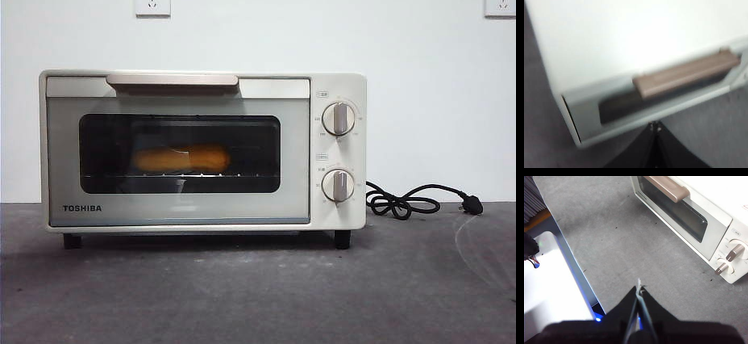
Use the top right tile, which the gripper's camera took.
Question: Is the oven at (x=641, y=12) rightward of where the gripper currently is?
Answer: No.

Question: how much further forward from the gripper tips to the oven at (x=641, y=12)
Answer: 8.2 in or so.

